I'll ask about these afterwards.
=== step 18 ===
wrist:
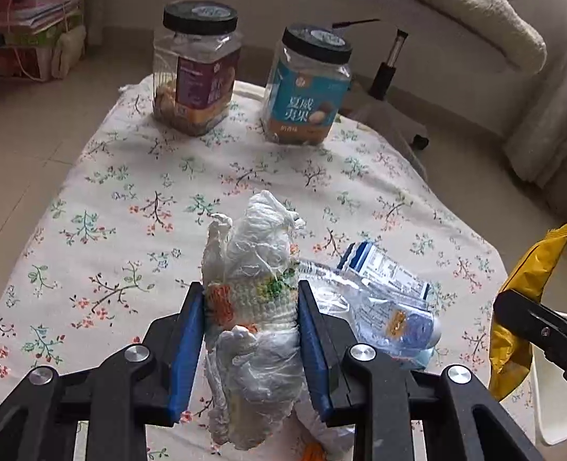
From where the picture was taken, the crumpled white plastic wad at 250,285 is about 10 cm away.
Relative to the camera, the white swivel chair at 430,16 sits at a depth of 52 cm.
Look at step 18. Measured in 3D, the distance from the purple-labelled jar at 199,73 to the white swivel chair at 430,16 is 51 cm.
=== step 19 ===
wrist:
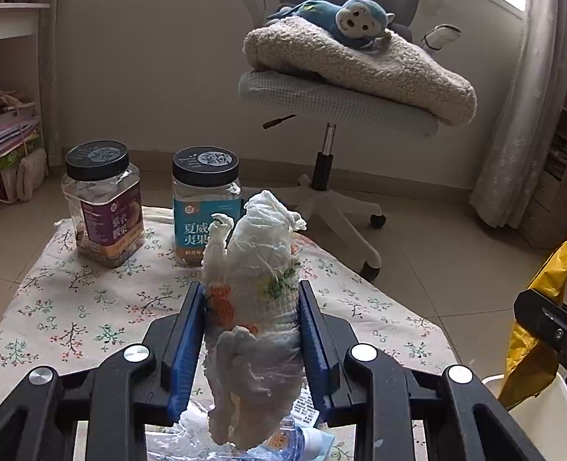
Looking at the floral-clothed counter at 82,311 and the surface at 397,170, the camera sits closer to the floral-clothed counter at 82,311.
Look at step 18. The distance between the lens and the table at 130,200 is 32 cm.
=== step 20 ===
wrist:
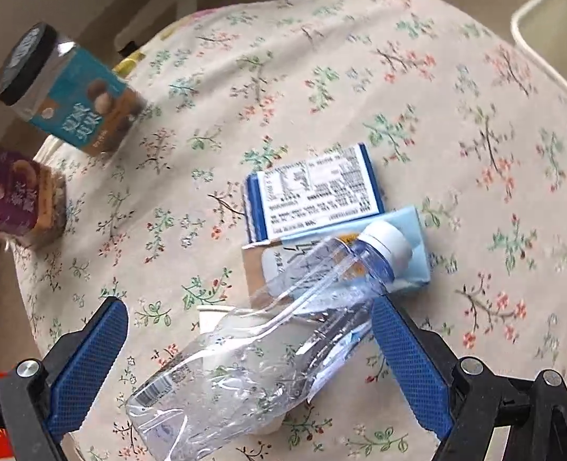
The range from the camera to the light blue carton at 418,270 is 18 cm.
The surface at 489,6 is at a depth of 50 cm.
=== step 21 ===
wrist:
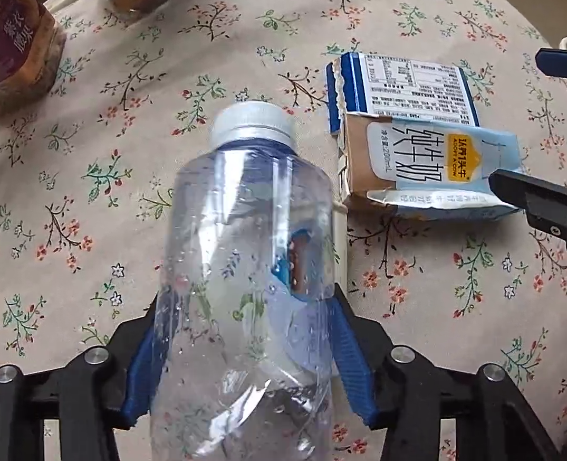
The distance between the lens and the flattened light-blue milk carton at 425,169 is 17 cm.
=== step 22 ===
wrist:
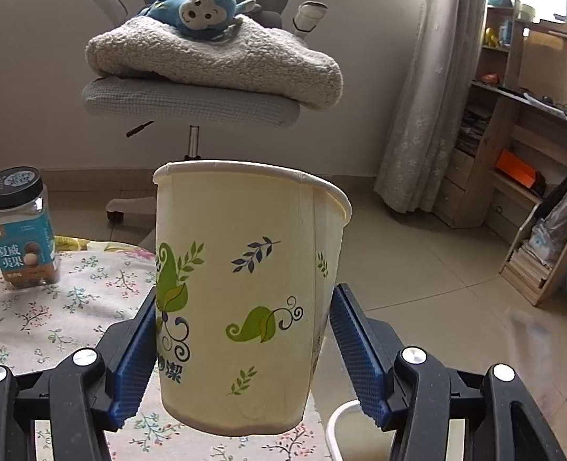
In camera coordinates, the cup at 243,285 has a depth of 8 cm.
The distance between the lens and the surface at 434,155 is 131 cm.
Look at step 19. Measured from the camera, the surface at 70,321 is 34 cm away.
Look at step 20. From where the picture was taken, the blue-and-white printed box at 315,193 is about 23 cm away.
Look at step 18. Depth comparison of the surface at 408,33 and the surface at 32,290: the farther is the surface at 408,33.
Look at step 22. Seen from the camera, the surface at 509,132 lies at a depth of 128 cm.
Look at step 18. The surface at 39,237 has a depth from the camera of 26 cm.
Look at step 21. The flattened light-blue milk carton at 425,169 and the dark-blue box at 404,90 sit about 6 cm from each other.
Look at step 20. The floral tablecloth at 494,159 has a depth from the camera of 21 cm.
